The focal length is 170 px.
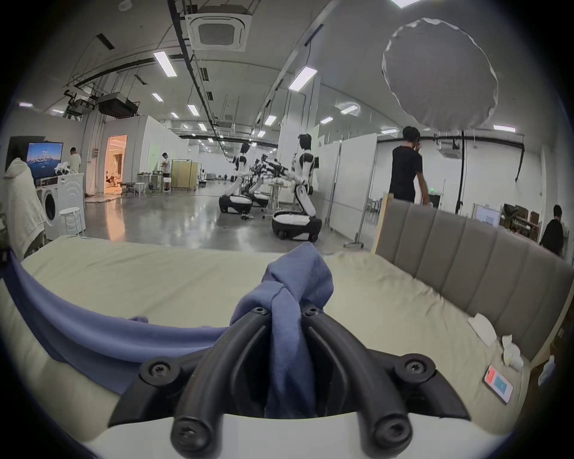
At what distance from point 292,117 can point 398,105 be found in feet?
15.528

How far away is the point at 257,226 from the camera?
2.892 metres

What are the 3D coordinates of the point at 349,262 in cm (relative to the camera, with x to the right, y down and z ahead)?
(30.5, 15.8, 78.8)

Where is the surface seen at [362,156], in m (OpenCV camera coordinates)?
(1.201, -1.164, 2.377)

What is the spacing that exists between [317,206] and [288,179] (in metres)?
1.660

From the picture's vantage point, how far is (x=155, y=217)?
2600 millimetres

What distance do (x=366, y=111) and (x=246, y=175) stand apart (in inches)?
286.62

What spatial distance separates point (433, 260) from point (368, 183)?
196.6 centimetres

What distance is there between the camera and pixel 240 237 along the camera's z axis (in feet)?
7.529

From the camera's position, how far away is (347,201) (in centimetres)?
280.5

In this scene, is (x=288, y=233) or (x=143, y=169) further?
(x=143, y=169)

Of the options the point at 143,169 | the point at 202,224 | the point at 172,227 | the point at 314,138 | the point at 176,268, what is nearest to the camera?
the point at 176,268

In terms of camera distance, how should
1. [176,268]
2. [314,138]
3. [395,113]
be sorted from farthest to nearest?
[395,113]
[314,138]
[176,268]

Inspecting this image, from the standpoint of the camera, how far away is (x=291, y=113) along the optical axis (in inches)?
205.83

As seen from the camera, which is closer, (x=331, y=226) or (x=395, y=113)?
(x=331, y=226)

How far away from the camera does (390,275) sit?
26.47 inches

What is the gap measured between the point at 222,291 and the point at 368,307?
0.445 meters

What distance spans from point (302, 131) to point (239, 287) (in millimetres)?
6266

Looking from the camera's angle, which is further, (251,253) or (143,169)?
(143,169)

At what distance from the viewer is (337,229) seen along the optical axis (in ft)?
10.064

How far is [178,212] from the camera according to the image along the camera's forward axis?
3.165 m

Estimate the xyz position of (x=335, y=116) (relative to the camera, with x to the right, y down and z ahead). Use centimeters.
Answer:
(247.6, -580.8, 723.9)

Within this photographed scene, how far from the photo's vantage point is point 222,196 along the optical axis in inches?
137.09
